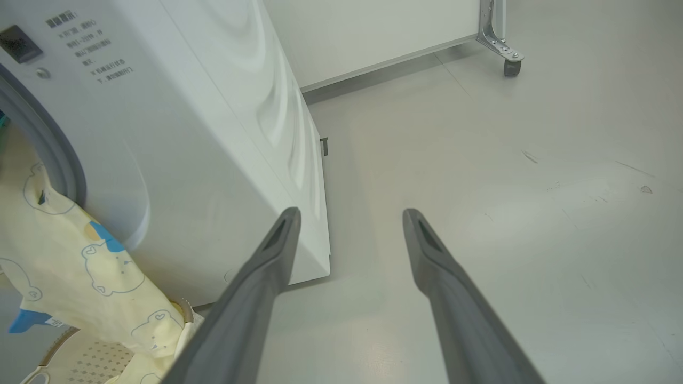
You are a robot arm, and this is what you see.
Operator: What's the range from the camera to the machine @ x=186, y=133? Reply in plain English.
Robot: 0.211m or so.
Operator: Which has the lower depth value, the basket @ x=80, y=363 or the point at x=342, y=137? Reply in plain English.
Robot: Closer: the basket @ x=80, y=363
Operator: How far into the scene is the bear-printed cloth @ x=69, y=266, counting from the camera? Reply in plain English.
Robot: Maybe 0.266m.
